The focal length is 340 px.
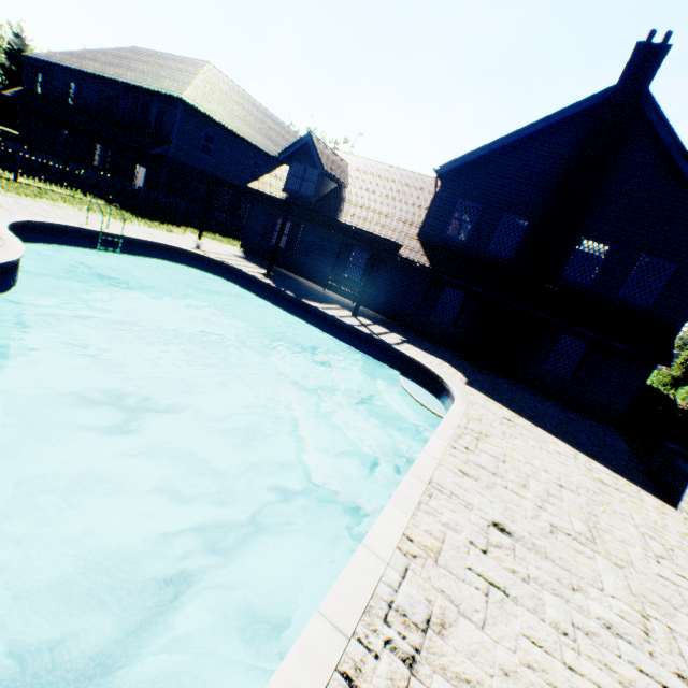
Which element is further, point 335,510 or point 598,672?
point 335,510

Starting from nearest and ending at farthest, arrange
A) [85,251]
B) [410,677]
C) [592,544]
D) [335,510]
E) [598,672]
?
[410,677] → [598,672] → [592,544] → [335,510] → [85,251]

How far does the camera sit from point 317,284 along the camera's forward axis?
18484 millimetres

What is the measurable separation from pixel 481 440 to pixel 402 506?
3.60 meters

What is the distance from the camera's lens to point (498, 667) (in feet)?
9.10

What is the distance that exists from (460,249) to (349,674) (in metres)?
15.2

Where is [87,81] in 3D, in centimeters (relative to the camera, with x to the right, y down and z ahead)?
(-1913, -1961, 2567)

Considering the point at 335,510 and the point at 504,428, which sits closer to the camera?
the point at 335,510

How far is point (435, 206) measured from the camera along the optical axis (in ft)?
50.7

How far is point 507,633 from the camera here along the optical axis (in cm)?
309

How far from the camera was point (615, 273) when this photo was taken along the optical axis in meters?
12.8

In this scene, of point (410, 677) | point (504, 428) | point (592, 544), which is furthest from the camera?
point (504, 428)

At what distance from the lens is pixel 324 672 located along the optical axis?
2.26 m

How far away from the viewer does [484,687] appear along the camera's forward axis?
8.49 feet

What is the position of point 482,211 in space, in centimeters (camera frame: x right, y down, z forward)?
(588, -565, 1463)

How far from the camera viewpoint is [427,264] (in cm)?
1466

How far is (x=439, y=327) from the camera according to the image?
1585cm

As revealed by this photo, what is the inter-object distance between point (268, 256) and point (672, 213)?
57.8 ft

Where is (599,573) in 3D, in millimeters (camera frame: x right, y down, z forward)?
(3262, 2932, 4395)

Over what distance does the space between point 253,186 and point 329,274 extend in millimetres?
7096

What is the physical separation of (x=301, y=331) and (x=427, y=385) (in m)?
5.21

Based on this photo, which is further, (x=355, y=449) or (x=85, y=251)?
(x=85, y=251)

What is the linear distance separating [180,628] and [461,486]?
13.7ft
